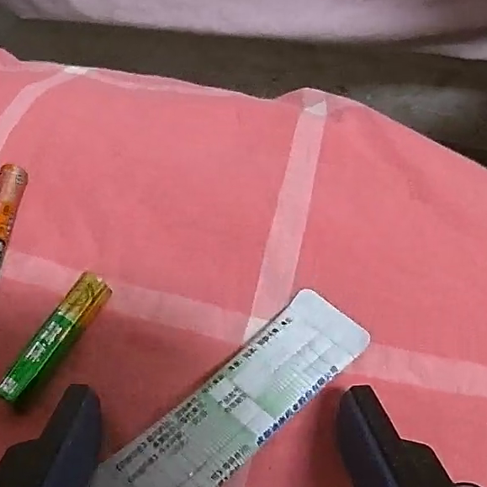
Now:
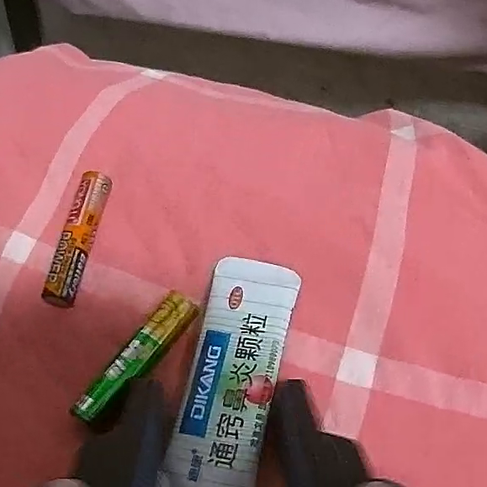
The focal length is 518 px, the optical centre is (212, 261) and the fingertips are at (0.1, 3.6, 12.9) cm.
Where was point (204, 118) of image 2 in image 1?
[118, 107]
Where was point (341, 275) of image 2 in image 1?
[245, 247]
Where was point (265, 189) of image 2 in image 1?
[173, 171]
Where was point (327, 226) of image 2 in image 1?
[233, 202]
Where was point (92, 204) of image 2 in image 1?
[8, 195]
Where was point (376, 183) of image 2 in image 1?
[282, 158]
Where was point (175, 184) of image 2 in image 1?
[88, 172]
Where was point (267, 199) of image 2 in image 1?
[175, 180]
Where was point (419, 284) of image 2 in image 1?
[325, 252]
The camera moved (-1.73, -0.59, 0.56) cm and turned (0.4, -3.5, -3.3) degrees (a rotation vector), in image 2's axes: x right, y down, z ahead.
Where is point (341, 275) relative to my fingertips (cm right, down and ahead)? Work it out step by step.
Same point in image 1: (245, 247)
Lens distortion: small
With the camera's turn undone = (245, 247) rotated by (-0.4, 3.5, 3.3) degrees = (278, 253)
Shift in x = 278 - 341 = -63 px
Pixels from centre = 278 - 212 = 66 px
Depth = (focal length * move right - pixels from centre * move ahead) / shift = (518 * (-1.73) - 66 * 0.56) / (-63) = (-896.14 - 36.96) / (-63) = -933.1 / (-63) = 14.8 cm
Right of the camera = (x - centre x) * depth / focal length = (341 - 212) * 14.8 / 518 = 3.7 cm
Down from the camera = (y - centre y) * depth / focal length = (275 - 261) * 14.8 / 518 = 0.4 cm
From the fingertips = (right, down, depth) - fingertips = (3.7, 0.4, 14.8) - (0.1, 3.6, 12.9) = (3.6, -3.2, 1.9) cm
Would the fingertips close on that exact spot? no
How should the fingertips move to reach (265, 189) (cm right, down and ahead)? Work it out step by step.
Same point in image 1: (173, 171)
Lens distortion: small
With the camera's turn undone = (173, 171) rotated by (-0.4, 3.5, 3.3) degrees = (210, 174)
Shift in x = 210 - 265 = -55 px
Pixels from centre = 210 - 212 = -2 px
Depth = (focal length * move right - pixels from centre * move ahead) / shift = (518 * (-1.73) - (-2) * 0.56) / (-55) = (-896.14 - (-1.12)) / (-55) = -895.02 / (-55) = 16.3 cm
Right of the camera = (x - centre x) * depth / focal length = (265 - 212) * 16.3 / 518 = 1.7 cm
Down from the camera = (y - centre y) * depth / focal length = (189 - 261) * 16.3 / 518 = -2.3 cm
From the fingertips = (right, down, depth) - fingertips = (1.7, -2.3, 16.3) - (0.1, 3.6, 12.9) = (1.6, -5.9, 3.4) cm
Would the fingertips close on that exact spot? no
